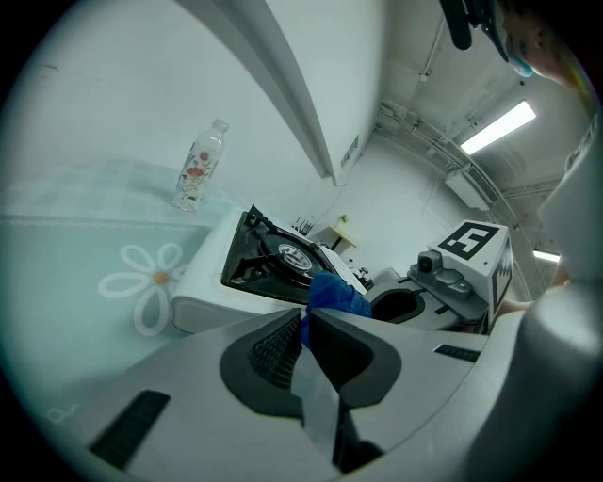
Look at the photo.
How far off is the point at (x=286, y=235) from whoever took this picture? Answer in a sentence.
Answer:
It's 1.0 feet away.
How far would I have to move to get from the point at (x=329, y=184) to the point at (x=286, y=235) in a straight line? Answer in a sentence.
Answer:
I'd say 8.3 feet.
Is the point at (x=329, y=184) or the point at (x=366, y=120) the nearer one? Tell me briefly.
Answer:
The point at (x=366, y=120), it seems.
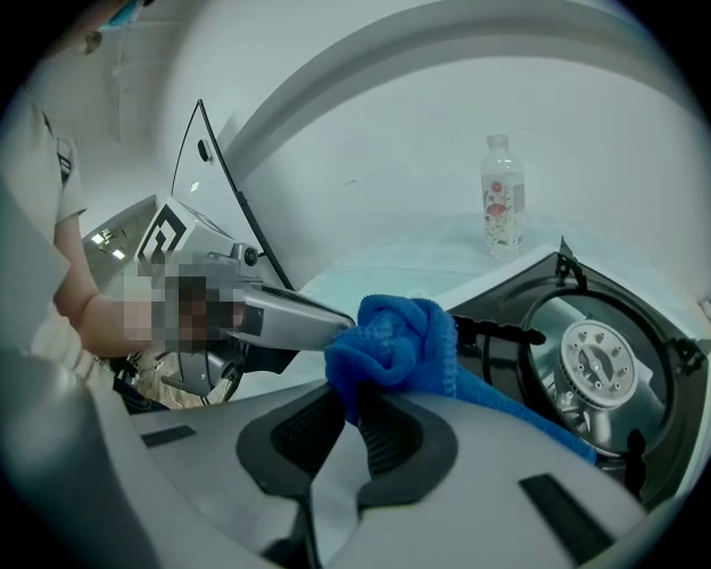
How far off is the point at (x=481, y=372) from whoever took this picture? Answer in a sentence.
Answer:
It's 0.3 feet away.
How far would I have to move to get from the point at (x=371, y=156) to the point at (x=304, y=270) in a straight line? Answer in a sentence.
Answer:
I'd say 2.9 feet.
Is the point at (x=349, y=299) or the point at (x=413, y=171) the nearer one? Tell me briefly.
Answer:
The point at (x=349, y=299), it seems.
